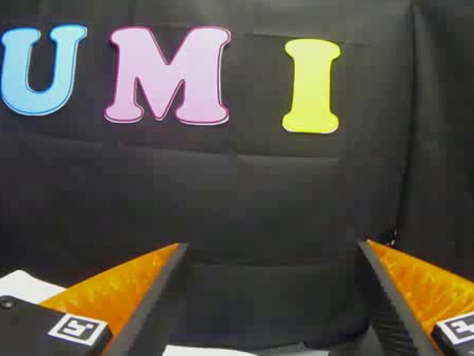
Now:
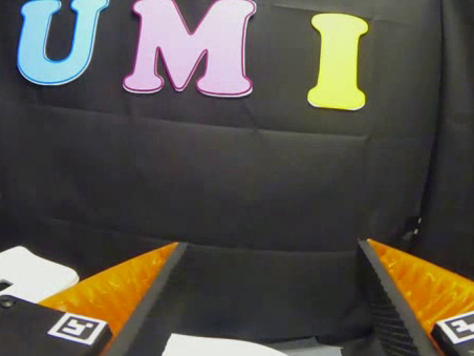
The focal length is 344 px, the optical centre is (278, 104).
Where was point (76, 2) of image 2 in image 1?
[54, 32]
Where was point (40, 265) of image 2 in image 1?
[41, 286]
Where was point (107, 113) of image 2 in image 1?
[90, 142]
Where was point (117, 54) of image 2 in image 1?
[98, 84]
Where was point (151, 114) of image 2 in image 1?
[133, 142]
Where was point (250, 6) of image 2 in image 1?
[224, 35]
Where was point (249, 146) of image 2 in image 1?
[227, 170]
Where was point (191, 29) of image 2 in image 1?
[168, 59]
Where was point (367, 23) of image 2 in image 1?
[339, 47]
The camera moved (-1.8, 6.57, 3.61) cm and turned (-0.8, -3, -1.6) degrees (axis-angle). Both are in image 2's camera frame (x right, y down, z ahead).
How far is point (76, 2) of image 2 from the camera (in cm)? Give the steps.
Same point in image 1: (54, 32)
Lens distortion: too large to triangulate
Estimated depth ≈ 87.0 cm
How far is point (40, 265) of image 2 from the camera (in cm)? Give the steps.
Same point in image 1: (41, 286)
Lens distortion: too large to triangulate
Estimated depth ≈ 51.6 cm
